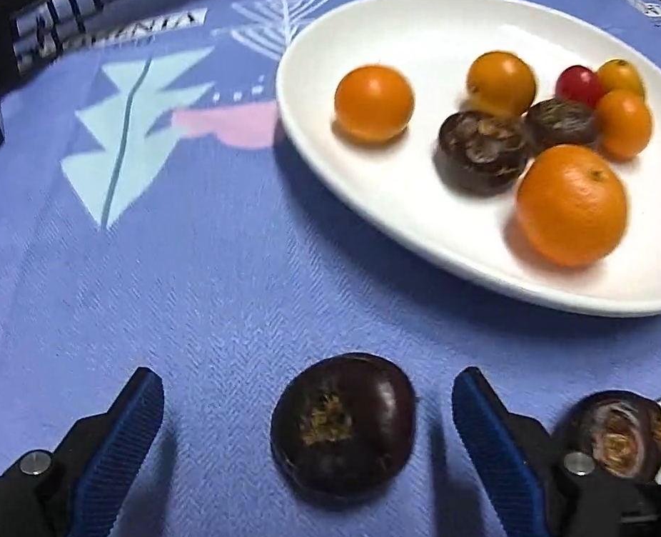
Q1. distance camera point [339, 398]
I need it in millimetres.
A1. About 114 millimetres.

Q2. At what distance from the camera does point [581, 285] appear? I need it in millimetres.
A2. About 151 millimetres.

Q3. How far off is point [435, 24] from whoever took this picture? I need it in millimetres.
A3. About 256 millimetres.

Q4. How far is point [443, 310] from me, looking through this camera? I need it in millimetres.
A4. About 159 millimetres.

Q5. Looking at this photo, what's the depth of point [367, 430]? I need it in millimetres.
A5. About 108 millimetres.

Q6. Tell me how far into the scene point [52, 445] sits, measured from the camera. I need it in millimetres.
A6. About 128 millimetres.

